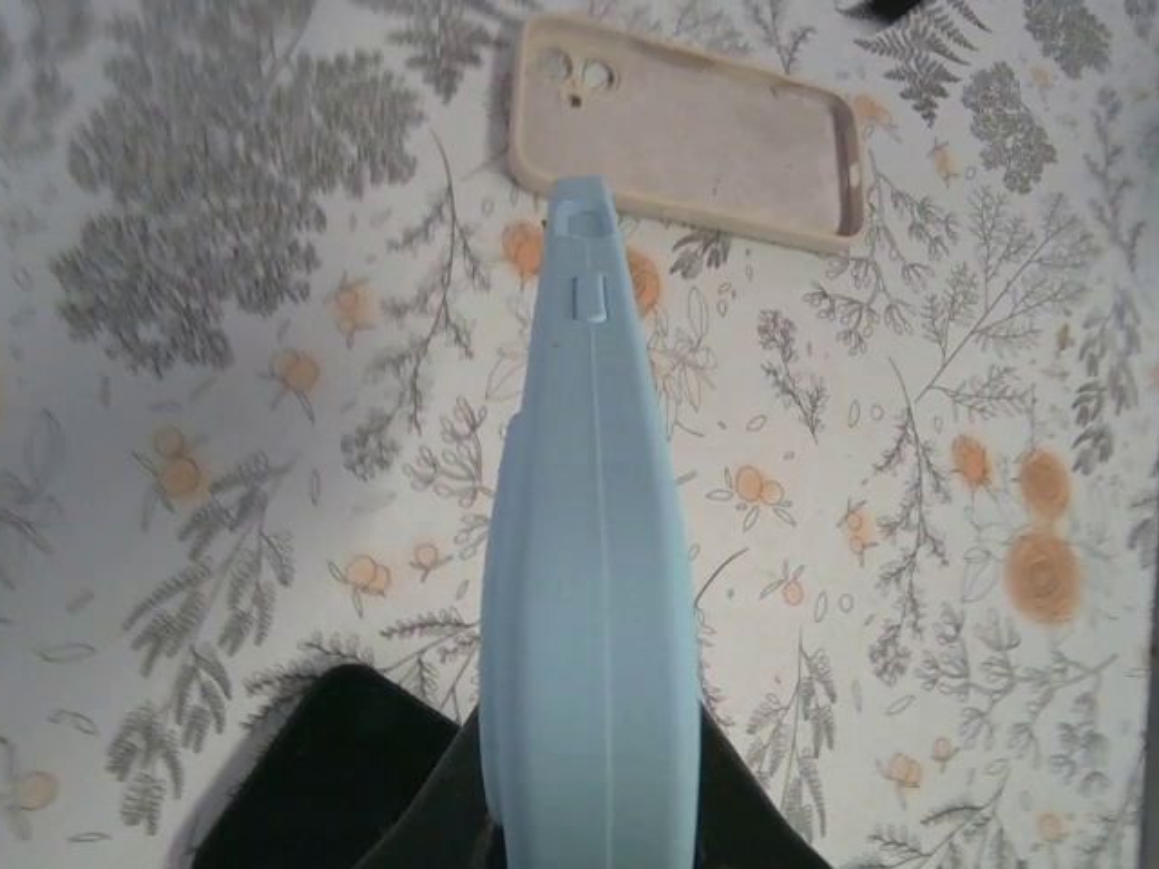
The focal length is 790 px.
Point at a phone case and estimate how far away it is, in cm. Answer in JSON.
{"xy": [718, 140], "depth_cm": 32.2}
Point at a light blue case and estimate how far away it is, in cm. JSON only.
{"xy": [591, 652], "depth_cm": 6.3}
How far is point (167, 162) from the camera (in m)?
0.25
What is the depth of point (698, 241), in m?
0.31
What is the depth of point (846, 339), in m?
0.32
